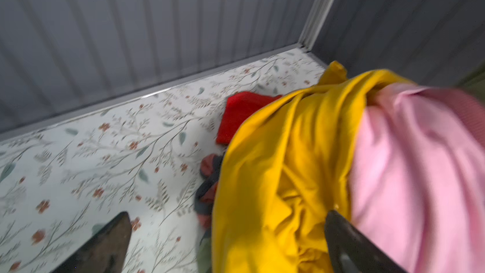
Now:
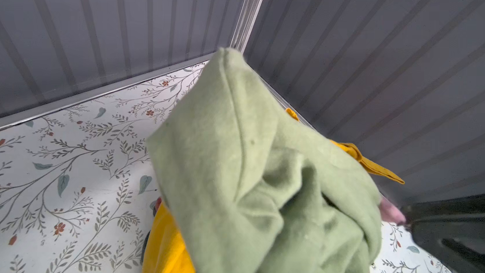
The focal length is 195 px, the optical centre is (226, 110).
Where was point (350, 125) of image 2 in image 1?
hidden
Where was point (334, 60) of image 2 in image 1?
[422, 43]
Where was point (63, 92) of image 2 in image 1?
[173, 76]
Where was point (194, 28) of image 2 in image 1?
[271, 23]
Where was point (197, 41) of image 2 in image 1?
[271, 35]
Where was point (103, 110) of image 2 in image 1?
[202, 89]
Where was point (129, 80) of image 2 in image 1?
[217, 69]
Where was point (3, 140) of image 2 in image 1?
[142, 105]
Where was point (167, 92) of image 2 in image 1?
[249, 78]
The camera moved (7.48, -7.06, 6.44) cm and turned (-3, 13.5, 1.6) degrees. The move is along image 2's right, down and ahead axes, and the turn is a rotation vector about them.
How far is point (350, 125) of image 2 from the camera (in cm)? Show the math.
In image 1: hidden, so can't triangulate
Estimated depth ~ 51.5 cm
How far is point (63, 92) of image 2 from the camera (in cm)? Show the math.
In image 1: (173, 76)
Lens distortion: small
Corrected for the turn = (173, 76) rotated by (3, -13.5, -1.6) degrees = (117, 64)
Shift in x = 117 - 63 = 54 px
Pixels from centre = 117 - 226 = -109 px
Depth = (focal length * move right - pixels from centre * move ahead) / shift = (195 * 7.48 - (-109) * 6.44) / 54 = (1458.6 - (-701.96)) / 54 = 2160.56 / 54 = 40.0 cm
